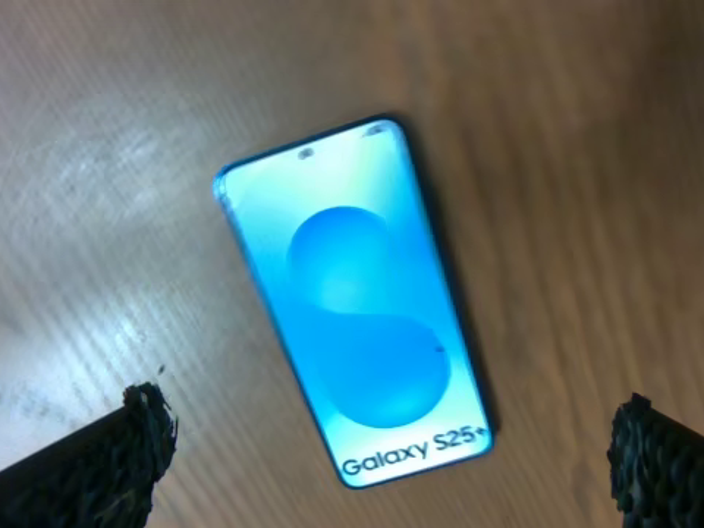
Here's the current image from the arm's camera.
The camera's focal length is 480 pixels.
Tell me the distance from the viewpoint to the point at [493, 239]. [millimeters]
197
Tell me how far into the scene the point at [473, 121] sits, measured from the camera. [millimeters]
184
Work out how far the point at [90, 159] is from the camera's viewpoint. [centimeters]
19.3
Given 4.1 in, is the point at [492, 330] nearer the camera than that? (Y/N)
N.
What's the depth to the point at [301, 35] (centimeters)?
17.8
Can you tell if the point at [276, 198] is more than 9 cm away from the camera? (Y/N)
Y.
